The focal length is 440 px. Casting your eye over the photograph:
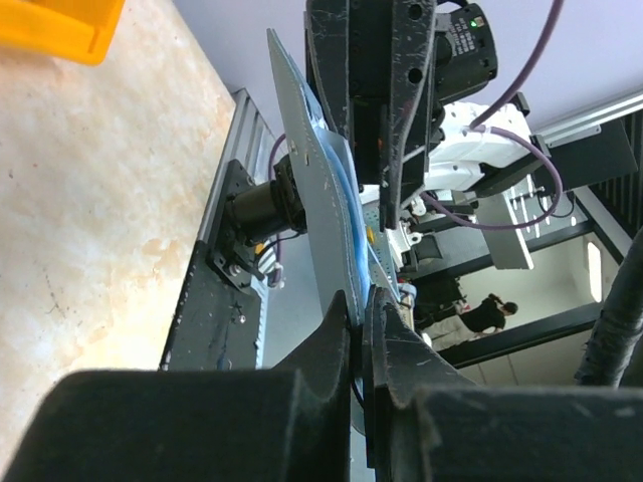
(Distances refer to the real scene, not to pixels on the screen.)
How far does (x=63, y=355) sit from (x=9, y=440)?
5.3cm

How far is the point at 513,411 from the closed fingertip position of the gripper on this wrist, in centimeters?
11.7

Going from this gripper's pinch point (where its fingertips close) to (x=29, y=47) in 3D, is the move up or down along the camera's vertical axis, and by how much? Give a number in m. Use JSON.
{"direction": "up", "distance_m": 0.142}

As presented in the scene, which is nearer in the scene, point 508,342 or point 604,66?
point 604,66

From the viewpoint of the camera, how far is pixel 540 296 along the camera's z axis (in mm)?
4317

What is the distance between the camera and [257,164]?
0.68 m

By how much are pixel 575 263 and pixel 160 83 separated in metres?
4.80

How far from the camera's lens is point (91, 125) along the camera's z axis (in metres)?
0.37

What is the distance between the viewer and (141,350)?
13.07 inches

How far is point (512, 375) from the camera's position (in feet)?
13.33

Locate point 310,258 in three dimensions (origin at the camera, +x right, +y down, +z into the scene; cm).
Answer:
(-1.6, 3.1, 76.5)

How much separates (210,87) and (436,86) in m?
0.41

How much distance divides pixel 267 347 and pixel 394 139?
360 mm

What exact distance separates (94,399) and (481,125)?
1.544 ft

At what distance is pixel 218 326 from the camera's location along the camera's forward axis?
1.404ft

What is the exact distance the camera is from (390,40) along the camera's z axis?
0.759ft

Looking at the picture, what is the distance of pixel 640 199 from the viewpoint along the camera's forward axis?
3.94m

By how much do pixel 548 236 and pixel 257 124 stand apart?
4.48m

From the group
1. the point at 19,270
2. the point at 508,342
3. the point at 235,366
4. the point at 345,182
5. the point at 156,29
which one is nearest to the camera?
the point at 345,182

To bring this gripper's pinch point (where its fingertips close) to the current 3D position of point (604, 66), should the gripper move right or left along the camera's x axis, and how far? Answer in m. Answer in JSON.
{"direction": "right", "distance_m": 0.483}

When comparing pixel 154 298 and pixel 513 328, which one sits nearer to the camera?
pixel 154 298

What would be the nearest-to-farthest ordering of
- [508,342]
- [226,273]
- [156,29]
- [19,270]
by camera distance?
[19,270] → [226,273] → [156,29] → [508,342]

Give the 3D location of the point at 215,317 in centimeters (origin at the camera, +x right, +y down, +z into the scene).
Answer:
(-10.1, 7.4, 43.0)

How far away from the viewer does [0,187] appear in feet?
0.90

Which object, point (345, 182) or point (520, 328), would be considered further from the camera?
point (520, 328)

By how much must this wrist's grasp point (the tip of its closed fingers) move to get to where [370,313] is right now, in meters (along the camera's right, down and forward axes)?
(-0.002, 0.000, -0.031)

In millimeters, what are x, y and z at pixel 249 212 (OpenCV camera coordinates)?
(-81, -33, 510)
